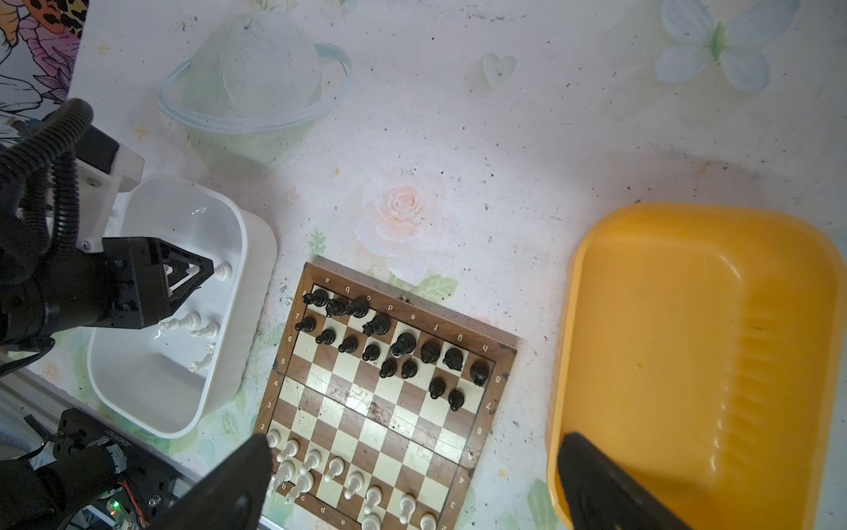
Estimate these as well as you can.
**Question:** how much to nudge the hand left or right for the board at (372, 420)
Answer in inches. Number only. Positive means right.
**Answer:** -1.7

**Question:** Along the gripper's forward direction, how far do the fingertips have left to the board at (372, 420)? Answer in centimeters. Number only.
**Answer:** 15.5

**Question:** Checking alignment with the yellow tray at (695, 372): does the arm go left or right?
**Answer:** right

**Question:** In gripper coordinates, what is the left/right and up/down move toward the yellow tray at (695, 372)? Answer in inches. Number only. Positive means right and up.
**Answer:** 9.8, -3.8

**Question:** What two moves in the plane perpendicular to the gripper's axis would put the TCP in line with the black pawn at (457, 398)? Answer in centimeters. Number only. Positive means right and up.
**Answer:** 4.3, -13.4

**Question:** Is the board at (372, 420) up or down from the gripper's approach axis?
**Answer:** down

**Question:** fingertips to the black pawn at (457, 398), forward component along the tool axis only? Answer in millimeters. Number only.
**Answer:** 144

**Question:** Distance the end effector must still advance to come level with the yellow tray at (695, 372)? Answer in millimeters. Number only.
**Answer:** 135

